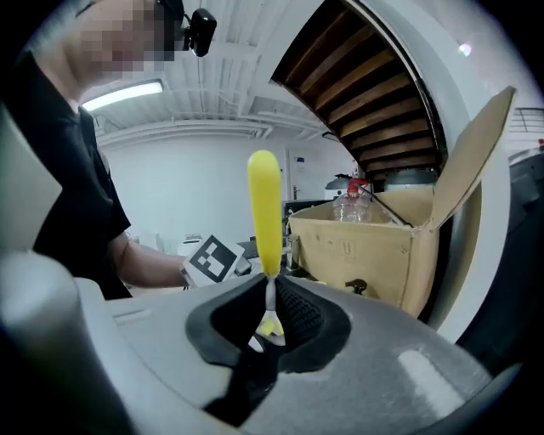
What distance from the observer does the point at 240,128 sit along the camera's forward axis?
6.845 ft

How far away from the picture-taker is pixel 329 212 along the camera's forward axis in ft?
2.47

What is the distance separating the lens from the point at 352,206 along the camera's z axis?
616 millimetres

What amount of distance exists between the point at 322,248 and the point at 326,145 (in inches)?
138.51

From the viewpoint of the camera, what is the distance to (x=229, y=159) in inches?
91.68

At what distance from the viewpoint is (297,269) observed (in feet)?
1.84

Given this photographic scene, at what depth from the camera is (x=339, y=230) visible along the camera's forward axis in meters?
0.31

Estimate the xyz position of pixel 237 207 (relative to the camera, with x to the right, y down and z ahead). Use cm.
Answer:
(-67.5, -8.6, 244.6)

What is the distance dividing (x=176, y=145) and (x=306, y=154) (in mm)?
2835

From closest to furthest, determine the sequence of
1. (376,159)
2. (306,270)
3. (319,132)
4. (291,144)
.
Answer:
(306,270)
(376,159)
(319,132)
(291,144)

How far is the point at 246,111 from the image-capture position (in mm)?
1684

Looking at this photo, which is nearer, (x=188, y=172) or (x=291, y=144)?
(x=188, y=172)

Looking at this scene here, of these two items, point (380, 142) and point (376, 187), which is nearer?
point (380, 142)

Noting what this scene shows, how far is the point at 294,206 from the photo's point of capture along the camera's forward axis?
96.7 centimetres

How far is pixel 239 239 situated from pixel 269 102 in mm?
2540

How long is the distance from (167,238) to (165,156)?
155.5 cm

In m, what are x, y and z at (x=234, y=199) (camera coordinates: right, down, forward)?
(-0.735, -0.250, 2.413)
